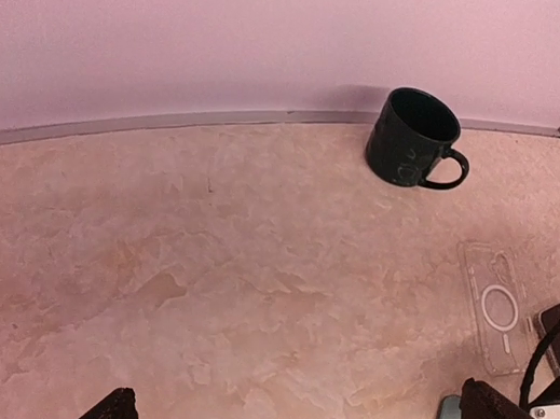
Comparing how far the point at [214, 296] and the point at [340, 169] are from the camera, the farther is the point at [340, 169].
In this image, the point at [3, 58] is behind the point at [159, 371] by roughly 5 centimeters.
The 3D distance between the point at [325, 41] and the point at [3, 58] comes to 36 centimeters.
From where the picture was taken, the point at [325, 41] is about 41 centimeters away.
